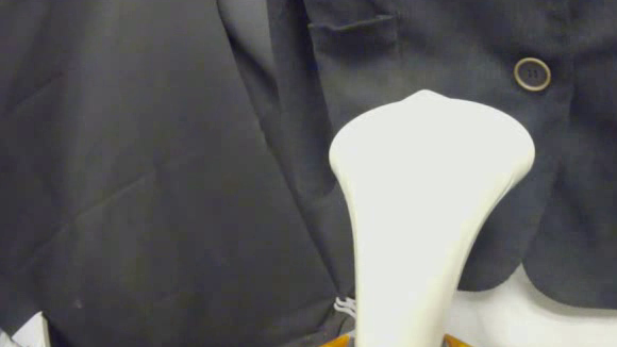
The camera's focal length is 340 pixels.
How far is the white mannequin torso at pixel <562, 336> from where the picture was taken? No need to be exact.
20cm.
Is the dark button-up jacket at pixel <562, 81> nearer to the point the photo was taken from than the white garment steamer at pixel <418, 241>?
No.
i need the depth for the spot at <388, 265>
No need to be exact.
12cm.
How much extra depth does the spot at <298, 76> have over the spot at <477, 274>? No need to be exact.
9cm.
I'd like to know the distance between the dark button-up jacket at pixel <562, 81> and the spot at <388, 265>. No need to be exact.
15cm.
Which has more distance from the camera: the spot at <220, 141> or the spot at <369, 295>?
The spot at <220, 141>.
